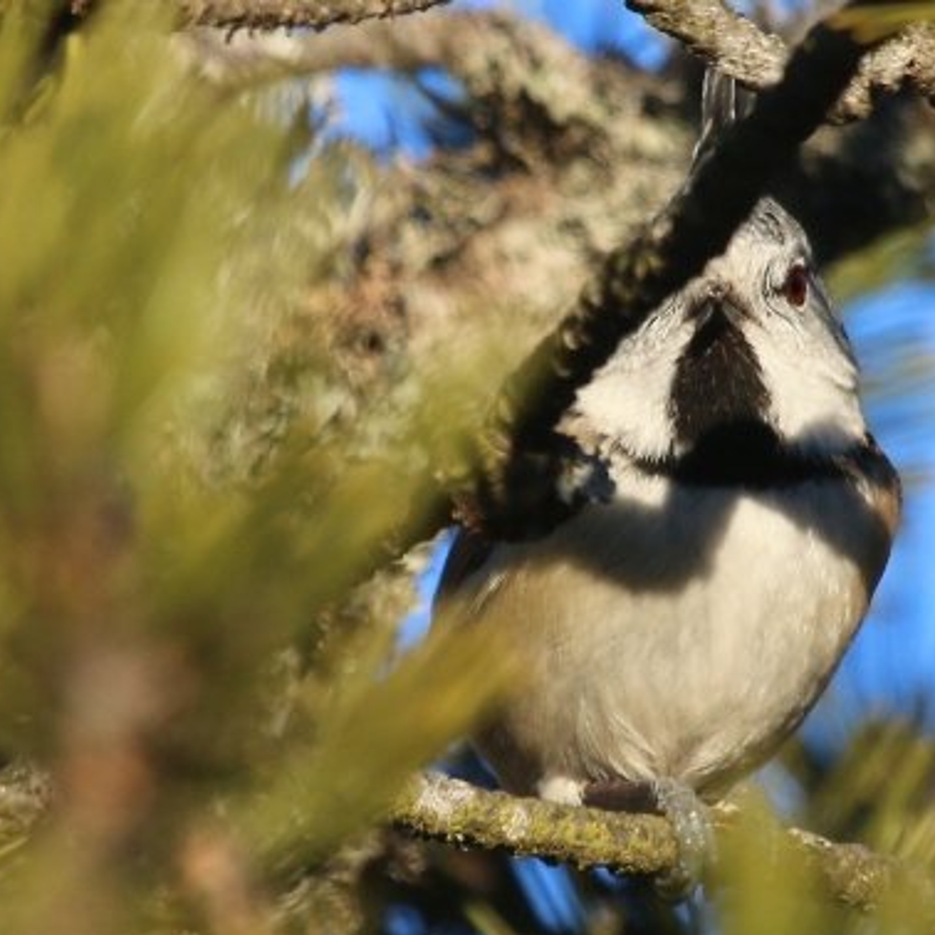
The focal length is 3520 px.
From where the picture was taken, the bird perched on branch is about 42cm away.
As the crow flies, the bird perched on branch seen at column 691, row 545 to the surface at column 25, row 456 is 19cm.
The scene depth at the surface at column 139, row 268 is 25cm.
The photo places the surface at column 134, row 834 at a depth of 25cm.
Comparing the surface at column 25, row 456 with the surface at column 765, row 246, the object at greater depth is the surface at column 765, row 246.
